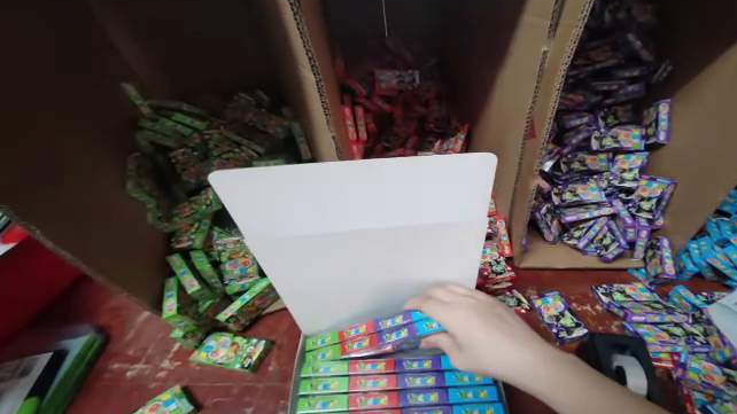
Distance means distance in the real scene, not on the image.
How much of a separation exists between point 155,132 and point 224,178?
42.3cm

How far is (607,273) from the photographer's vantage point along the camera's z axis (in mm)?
550

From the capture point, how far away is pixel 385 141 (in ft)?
2.42

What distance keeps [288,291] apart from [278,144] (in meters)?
0.35

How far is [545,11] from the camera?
1.023 feet

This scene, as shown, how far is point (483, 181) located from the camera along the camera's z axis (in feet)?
0.81

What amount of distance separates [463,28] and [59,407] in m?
0.91

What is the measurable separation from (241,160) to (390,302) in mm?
376

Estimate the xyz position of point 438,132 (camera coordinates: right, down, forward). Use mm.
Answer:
(144, -203, 713)

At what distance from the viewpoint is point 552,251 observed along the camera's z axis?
57.5 cm

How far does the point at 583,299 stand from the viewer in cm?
51.8

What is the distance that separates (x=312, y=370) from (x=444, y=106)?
0.64 meters

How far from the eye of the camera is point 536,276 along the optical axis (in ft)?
1.83

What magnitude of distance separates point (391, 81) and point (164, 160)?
0.43 meters

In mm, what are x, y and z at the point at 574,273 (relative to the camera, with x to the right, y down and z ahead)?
(330, 142, 550)

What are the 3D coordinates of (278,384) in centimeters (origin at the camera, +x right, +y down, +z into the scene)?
(-10.6, 28.6, 48.3)

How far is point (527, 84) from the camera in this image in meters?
0.38

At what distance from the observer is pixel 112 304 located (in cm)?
64.0
